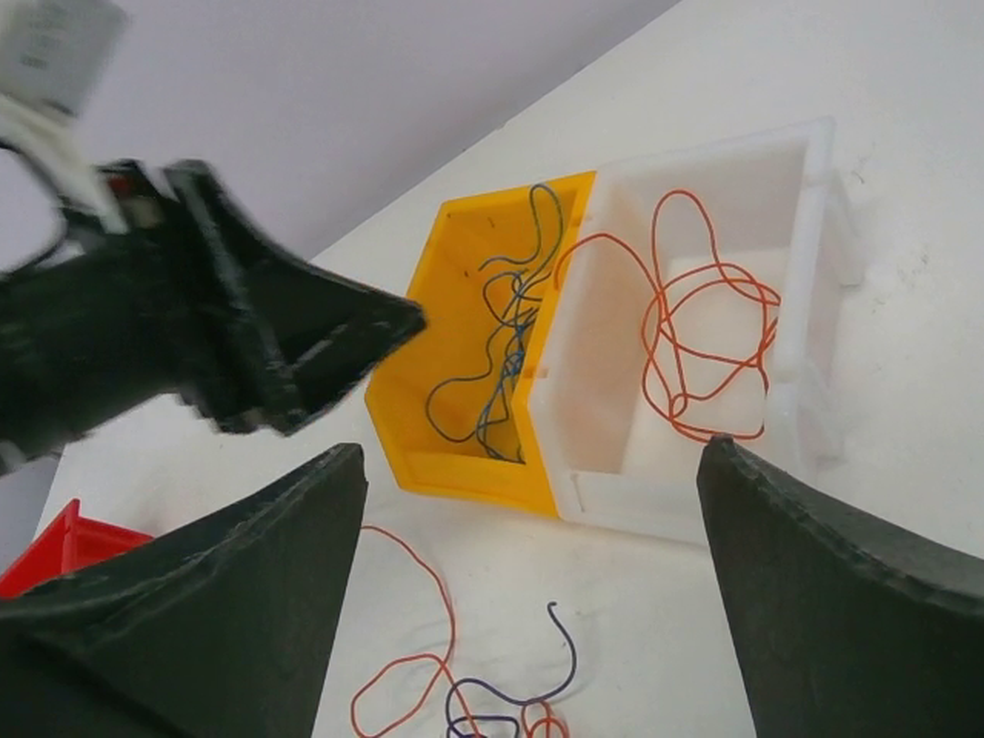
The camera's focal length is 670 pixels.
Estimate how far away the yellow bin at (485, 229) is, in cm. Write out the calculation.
Real span ≈ 18.3 cm
Edges: (457, 497), (490, 195)
Apparent span = √((490 − 457)² + (497 − 195)²) = 304 px
Depth = focal length × real span / apparent span = 670 × 18.3 / 304 = 40.3 cm
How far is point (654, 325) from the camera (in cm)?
38.1
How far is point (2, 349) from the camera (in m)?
0.20
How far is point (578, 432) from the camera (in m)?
0.33
